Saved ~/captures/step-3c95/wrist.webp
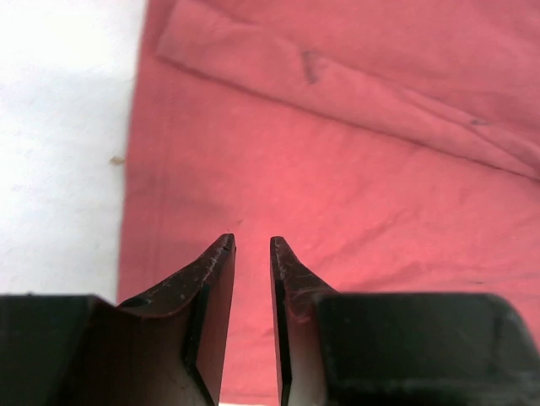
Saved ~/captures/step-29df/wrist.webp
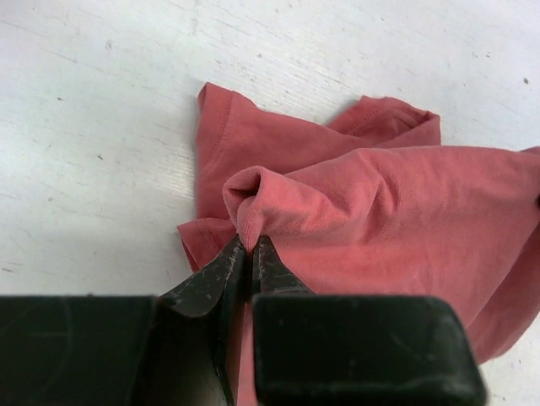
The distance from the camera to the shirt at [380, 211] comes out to 17 centimetres.
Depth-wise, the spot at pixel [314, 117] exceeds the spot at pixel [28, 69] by 6 centimetres.
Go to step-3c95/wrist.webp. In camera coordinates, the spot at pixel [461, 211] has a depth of 23 centimetres.
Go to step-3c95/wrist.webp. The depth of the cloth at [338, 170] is 21 centimetres.
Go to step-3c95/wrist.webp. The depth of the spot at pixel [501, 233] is 24 centimetres.
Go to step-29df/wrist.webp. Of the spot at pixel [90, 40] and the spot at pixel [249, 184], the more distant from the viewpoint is the spot at pixel [90, 40].
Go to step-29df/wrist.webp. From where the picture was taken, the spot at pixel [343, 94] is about 29 centimetres away.
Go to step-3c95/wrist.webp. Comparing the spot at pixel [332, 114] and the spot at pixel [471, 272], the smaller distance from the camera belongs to the spot at pixel [332, 114].
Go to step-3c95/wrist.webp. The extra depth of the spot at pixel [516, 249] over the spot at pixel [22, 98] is 7 centimetres.
